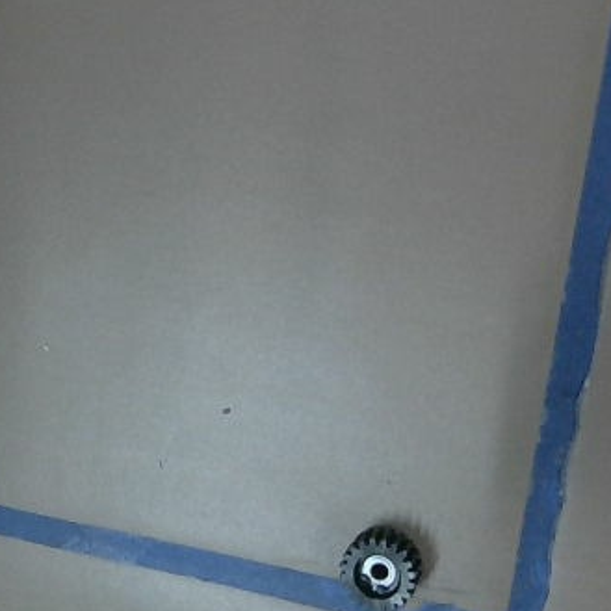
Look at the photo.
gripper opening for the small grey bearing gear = 2.1 cm
